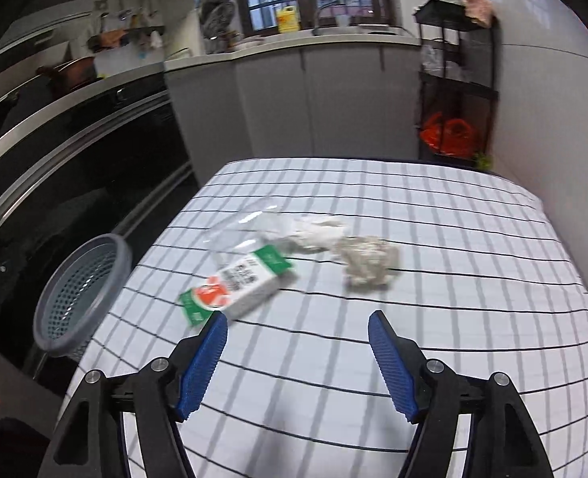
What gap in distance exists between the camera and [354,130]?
109.7 cm

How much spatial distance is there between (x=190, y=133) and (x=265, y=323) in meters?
0.860

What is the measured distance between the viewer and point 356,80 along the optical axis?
0.925m

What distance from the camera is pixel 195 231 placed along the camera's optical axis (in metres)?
0.382

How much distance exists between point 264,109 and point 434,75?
843 millimetres

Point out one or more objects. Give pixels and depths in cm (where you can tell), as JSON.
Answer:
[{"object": "greyish crumpled paper wad", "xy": [369, 263], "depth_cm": 22.4}, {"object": "black metal shelf rack", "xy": [457, 84], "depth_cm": 52.3}, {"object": "orange plastic bag", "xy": [449, 135], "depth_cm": 65.8}, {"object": "clear plastic wrapper", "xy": [244, 229]}, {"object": "crumpled white tissue", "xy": [316, 233], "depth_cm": 29.9}]

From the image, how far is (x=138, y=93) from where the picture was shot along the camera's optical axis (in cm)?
55.6

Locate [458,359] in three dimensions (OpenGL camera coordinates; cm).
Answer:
(15.0, -10.6, -16.8)

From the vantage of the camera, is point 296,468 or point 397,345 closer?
point 397,345

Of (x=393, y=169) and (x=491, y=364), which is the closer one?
(x=491, y=364)

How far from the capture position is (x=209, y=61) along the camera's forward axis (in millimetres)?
815

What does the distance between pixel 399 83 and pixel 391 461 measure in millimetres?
1213

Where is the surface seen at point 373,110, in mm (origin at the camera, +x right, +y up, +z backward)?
(366, 607, -998)

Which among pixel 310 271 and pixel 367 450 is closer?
pixel 367 450

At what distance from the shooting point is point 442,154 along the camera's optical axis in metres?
0.705

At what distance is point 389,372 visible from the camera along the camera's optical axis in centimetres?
8.0

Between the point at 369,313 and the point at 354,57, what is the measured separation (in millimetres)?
1101

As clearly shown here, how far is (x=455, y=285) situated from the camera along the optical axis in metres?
0.229
